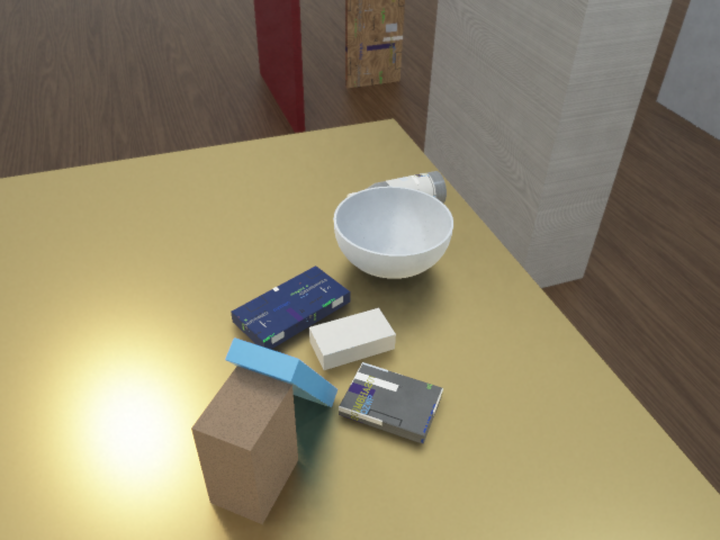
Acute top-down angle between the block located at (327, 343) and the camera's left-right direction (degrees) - 23°
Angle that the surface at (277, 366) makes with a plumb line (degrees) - 58°
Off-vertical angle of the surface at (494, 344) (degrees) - 90°
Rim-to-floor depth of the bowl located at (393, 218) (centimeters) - 5.7 centimetres
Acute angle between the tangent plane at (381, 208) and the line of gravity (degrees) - 22°
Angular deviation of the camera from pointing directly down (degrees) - 50°
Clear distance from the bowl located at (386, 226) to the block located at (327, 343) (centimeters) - 4.1 centimetres
